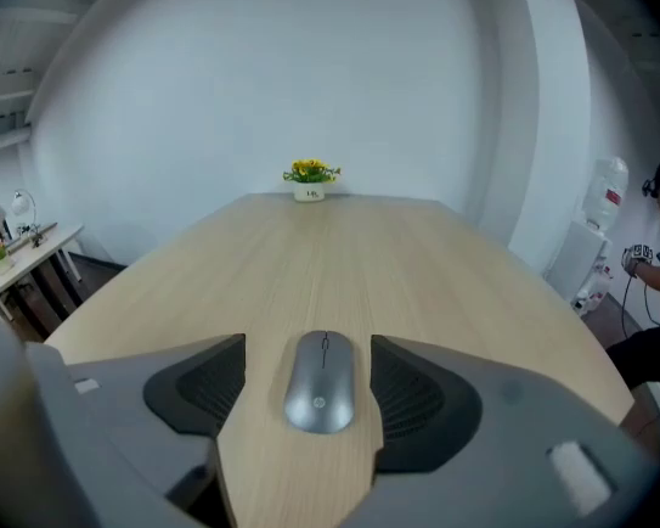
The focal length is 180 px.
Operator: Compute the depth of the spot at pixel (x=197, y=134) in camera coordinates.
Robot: 68.3cm.
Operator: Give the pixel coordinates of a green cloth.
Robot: This photo doesn't show any green cloth.
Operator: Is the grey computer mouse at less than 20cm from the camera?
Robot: Yes.
